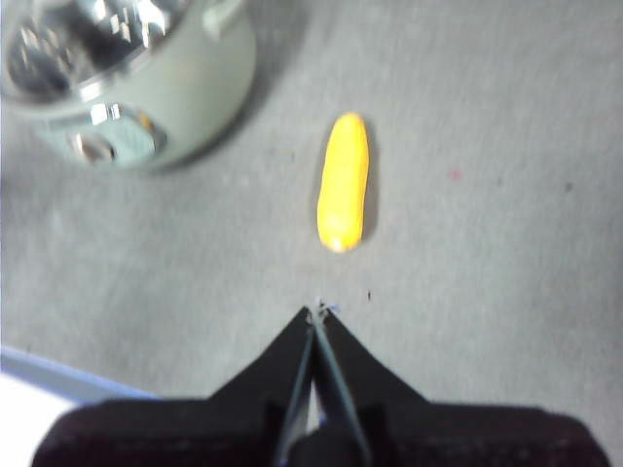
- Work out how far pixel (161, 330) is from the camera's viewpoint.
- about 16.2 inches
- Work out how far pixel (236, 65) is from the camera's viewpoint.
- about 16.8 inches
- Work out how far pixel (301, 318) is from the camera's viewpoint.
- about 4.7 inches
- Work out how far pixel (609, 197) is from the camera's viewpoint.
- about 13.8 inches
